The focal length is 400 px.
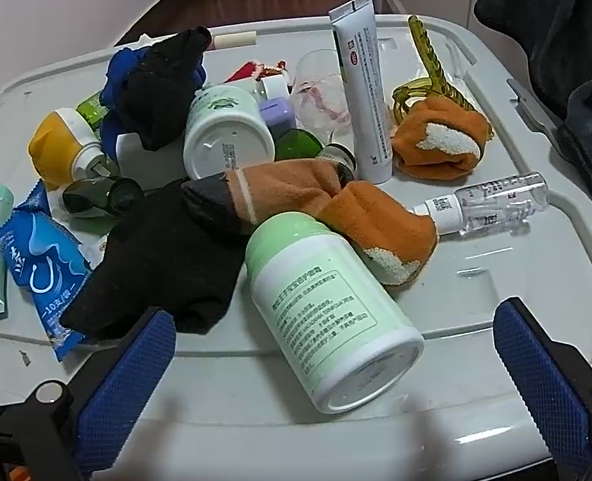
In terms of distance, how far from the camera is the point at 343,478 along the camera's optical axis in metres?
0.137

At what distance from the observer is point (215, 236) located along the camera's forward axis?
196 mm

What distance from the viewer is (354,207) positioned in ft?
0.552

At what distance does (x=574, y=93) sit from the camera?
0.210 metres

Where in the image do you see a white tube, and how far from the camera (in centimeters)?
[363,87], 19.4 centimeters

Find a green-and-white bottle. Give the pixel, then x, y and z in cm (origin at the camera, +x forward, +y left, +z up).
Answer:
(331, 312), at (13.2, -1.2, -2.4)

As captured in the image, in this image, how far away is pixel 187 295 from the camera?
17.0 cm

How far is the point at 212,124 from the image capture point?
18.5 cm

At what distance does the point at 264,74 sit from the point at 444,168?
186 millimetres

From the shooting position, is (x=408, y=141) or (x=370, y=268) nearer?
(x=370, y=268)

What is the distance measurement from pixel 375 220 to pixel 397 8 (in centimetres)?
108.8

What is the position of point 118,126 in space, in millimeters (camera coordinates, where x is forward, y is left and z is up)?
(246, 125, 75)

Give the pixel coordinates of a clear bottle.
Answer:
(492, 203)

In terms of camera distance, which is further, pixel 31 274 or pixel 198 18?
pixel 198 18

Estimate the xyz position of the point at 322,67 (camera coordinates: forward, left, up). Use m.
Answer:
(0.337, -0.023, 0.158)

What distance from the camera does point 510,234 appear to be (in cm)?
19.9

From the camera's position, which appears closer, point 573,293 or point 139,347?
point 139,347

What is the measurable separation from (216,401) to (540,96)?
0.355 m

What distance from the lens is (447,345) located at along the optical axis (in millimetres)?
167

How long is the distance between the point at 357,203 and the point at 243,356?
3.43 inches
